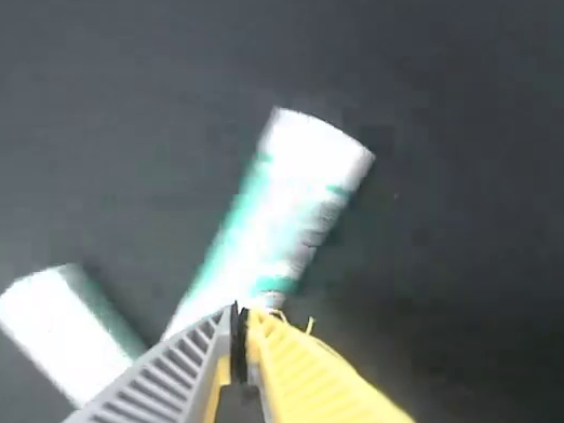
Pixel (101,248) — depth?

roughly 163 millimetres

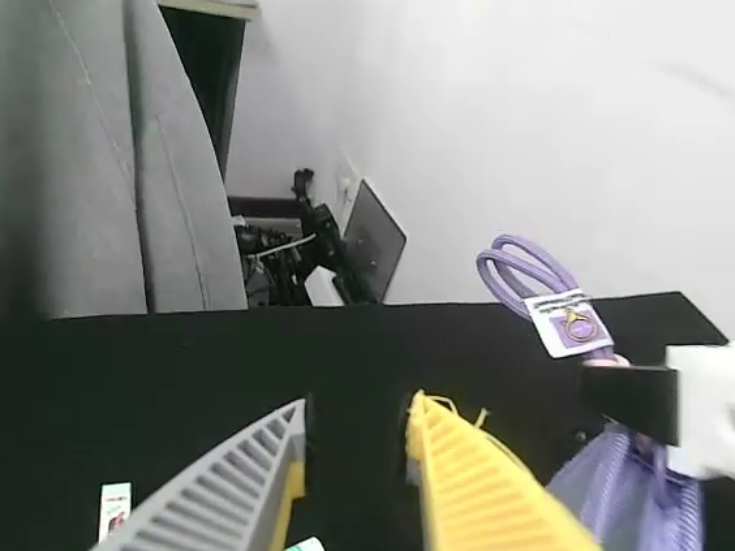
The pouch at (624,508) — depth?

roughly 209 millimetres

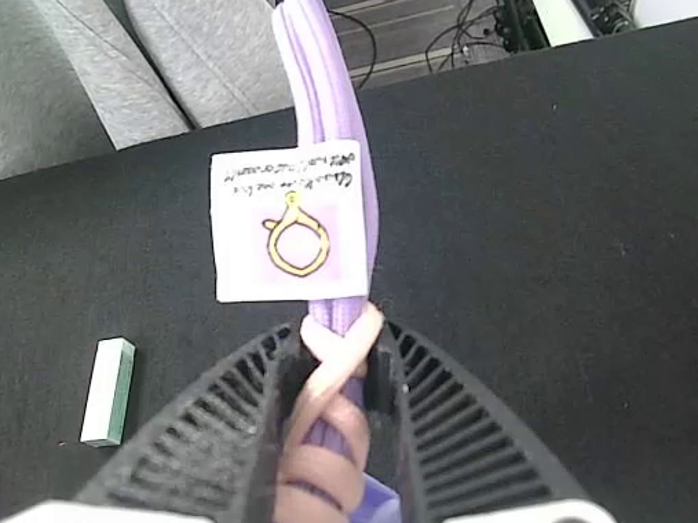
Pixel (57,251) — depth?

roughly 448 millimetres

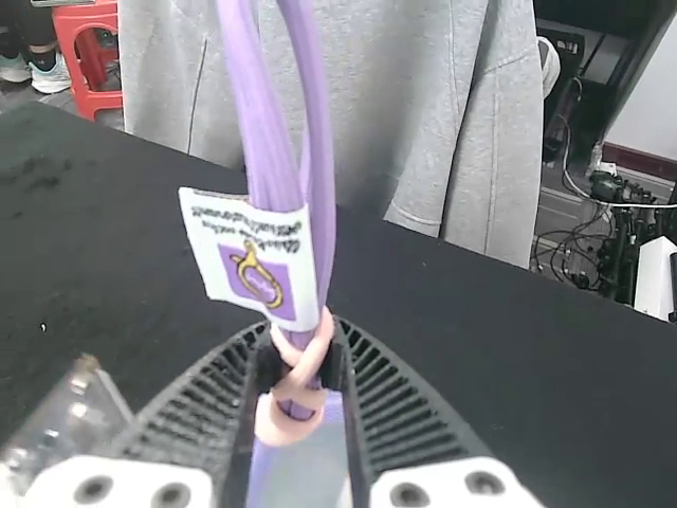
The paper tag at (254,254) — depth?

roughly 115 millimetres

